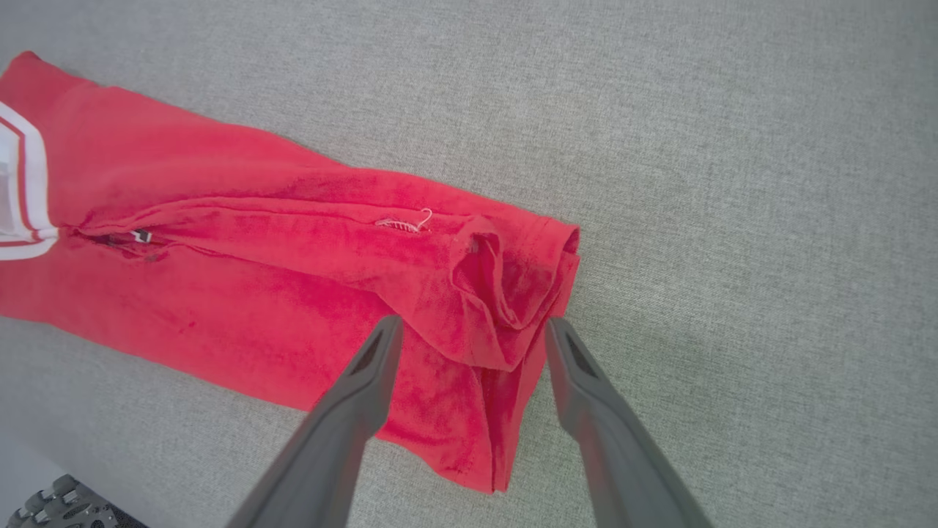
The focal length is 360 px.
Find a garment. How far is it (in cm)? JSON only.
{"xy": [220, 251], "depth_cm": 18.4}
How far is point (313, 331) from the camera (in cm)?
17.7
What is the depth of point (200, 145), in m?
0.207
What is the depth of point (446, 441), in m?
0.160
